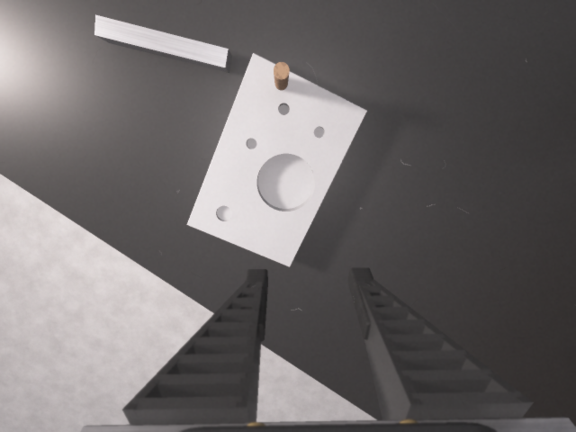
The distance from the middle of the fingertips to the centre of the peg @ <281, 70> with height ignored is 4.0 inches.
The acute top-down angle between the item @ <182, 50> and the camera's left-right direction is 13°.
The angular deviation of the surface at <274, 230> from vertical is 90°.
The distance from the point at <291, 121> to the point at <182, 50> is 3.7 inches.
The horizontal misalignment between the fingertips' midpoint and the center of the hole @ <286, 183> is 1.0 inches.
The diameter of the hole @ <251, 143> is 0.3 inches.
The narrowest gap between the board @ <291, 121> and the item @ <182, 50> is 0.6 inches.
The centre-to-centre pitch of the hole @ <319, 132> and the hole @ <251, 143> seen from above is 2.2 inches.
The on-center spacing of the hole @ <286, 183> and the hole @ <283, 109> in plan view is 2.3 inches.
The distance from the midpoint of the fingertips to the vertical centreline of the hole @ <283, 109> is 3.2 inches.
